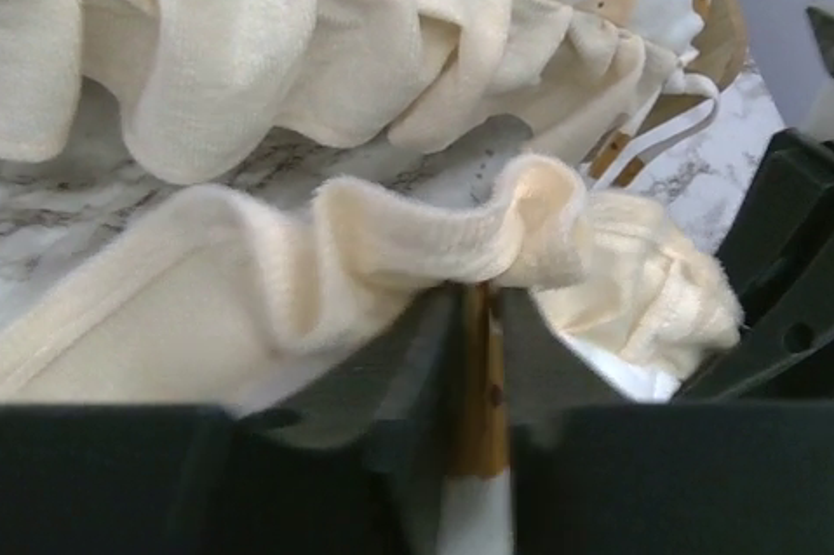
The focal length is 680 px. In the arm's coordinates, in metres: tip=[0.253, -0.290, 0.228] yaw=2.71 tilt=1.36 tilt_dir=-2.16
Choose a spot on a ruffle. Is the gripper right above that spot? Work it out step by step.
Ruffle: pixel (227, 32)
Spot straight below the gripper: (477, 291)
Error right in the picture ≈ -0.048 m
Error up in the picture ≈ 0.100 m
Picture right, in the arm's axes = (cos(yaw), sin(yaw)) = (cos(2.71), sin(2.71)) = (-0.908, 0.418)
Picture up, in the arm's axes = (-sin(yaw), cos(yaw)) = (-0.418, -0.908)
Move = error right × picture right + error up × picture up = -0.048 × (-0.908, 0.418) + 0.100 × (-0.418, -0.908) = (0.002, -0.111) m
Target = tip + move = (0.253, -0.290) + (0.002, -0.111) = (0.255, -0.401) m
Length of the move = √(0.002² + (-0.111)²) = 0.111 m
Lined up (within 0.02 m)? 0.111 ≥ 0.02, so no
